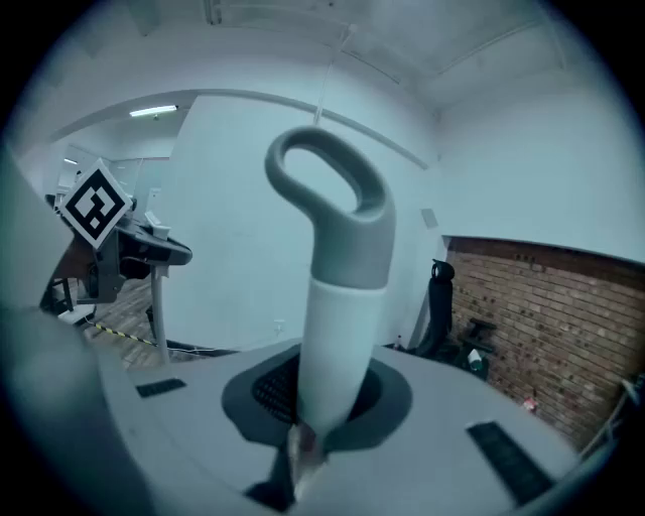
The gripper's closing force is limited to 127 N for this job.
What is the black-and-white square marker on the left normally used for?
Helping cameras track position
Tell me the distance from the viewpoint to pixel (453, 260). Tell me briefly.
It's 1.31 m away.
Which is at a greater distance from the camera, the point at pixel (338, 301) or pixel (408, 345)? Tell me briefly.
I think pixel (408, 345).
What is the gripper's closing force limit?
127 N
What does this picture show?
A grey and white tool-like object with a looped top and a metal lower end stands over a pale table, in a white room with a brick wall section and a black-and-white marker on the left.
